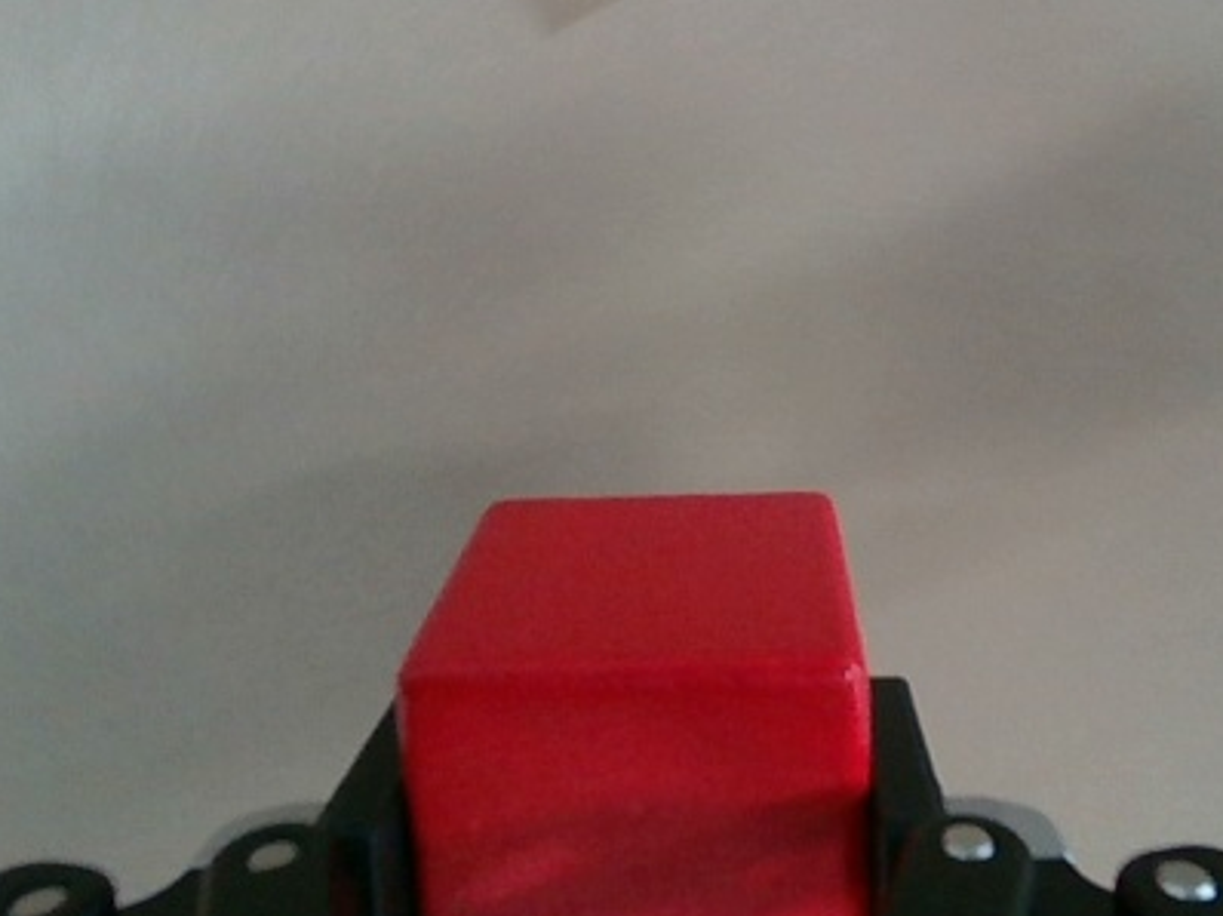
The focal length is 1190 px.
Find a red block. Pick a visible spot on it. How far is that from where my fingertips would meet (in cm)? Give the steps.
Where the fingertips would meet: pixel (657, 737), depth: about 16.4 cm
Red block: pixel (637, 705), depth: about 12.8 cm
Ahead = object depth - fingertip depth = 12.8 - 16.4 = -3.6 cm
Right of the fingertips: about 0.0 cm
Down from the fingertips: about -1.7 cm
Total distance = sqrt(ahead^2 + right^2 + down^2) = sqrt((-3.6)^2 + 0.0^2 + (-1.7)^2) = 4.0 cm
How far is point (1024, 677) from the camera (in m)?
0.289
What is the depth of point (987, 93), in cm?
25.1
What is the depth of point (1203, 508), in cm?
28.0
